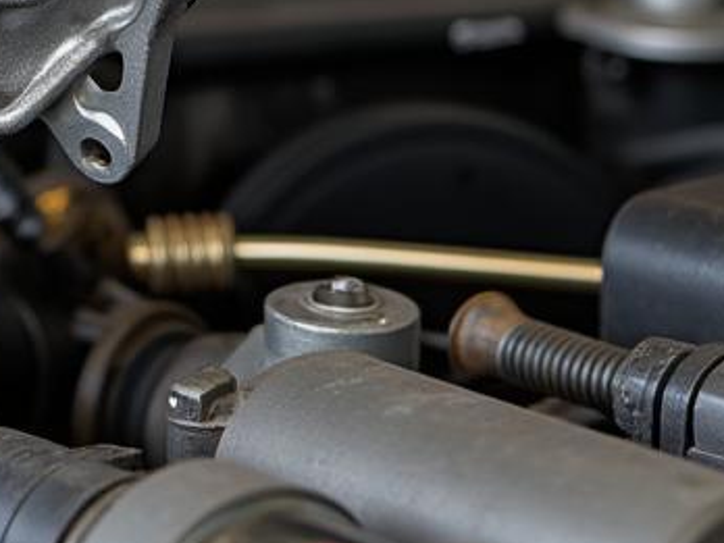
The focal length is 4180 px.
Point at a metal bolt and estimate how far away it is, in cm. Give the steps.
Position in the image: (533, 354)
Opposite edges: (450, 323), (618, 381)
Span in pixels = √((618 - 450)² + (381 - 323)²) = 178 px
Actual span ≈ 3.6 cm
Distance = focal length · actual span / span in pixels = 4180 · 3.6 / 178 = 84.5 cm
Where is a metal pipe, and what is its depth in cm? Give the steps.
Position in the image: (231, 252)
Opposite edges: (125, 248), (604, 275)
Span in pixels = √((604 - 125)² + (275 - 248)²) = 480 px
Actual span ≈ 10.9 cm
Distance = focal length · actual span / span in pixels = 4180 · 10.9 / 480 = 94.9 cm
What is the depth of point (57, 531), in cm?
73.1
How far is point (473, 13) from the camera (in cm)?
110.0
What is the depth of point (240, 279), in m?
0.965
